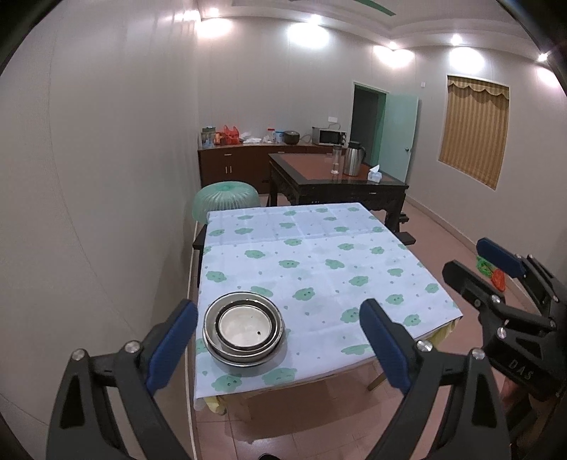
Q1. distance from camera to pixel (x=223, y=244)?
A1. around 0.8 m

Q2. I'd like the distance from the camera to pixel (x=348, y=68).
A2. around 2.7 m

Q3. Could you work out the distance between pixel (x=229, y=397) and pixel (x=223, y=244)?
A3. around 0.5 m

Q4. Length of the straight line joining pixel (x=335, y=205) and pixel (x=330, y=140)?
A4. around 2.5 m

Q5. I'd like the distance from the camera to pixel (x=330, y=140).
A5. around 3.1 m

